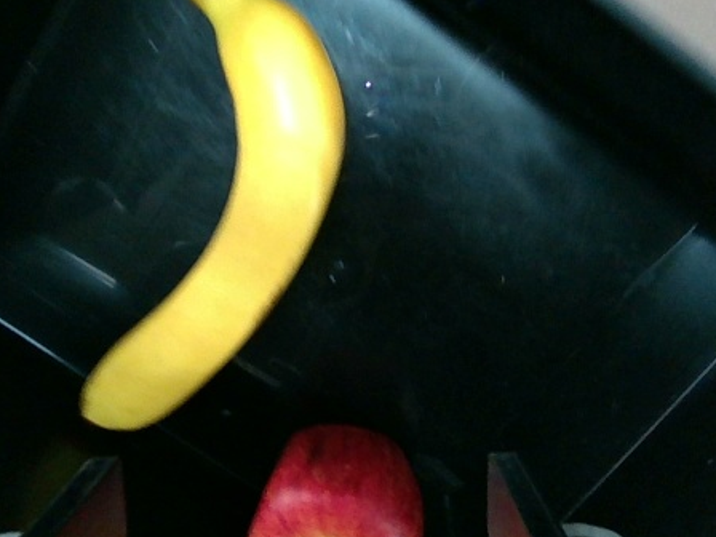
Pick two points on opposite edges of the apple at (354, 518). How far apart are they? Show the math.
Actual size: about 6.2 cm
Edge pixels: (253, 518), (422, 518)
Size in pixels = 422 - 253 = 169 px
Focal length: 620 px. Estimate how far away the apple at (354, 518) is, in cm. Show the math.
Depth = focal length * actual size / size in pixels = 620 * 6.2 / 169 = 22.7 cm
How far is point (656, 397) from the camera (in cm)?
25.7
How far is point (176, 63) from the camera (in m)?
0.240
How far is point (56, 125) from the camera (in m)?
0.250
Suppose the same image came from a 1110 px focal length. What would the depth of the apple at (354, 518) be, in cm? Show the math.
Depth = focal length * actual size / size in pixels = 1110 * 6.2 / 169 = 40.7 cm
